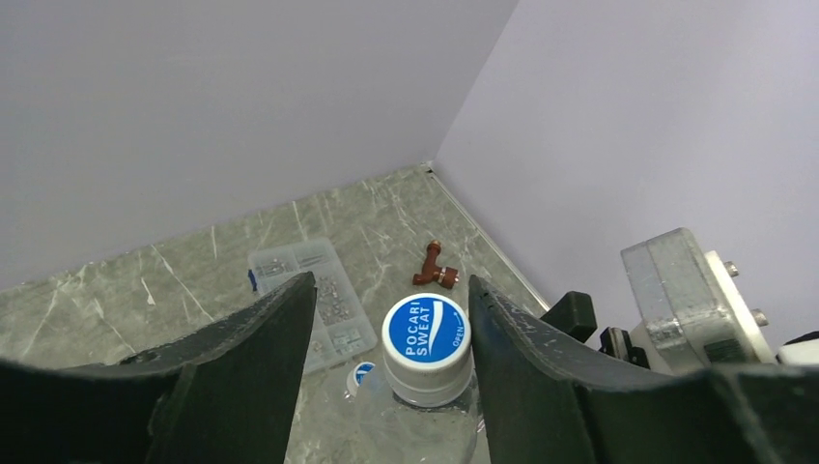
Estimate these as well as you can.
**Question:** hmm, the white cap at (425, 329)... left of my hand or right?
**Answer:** Right.

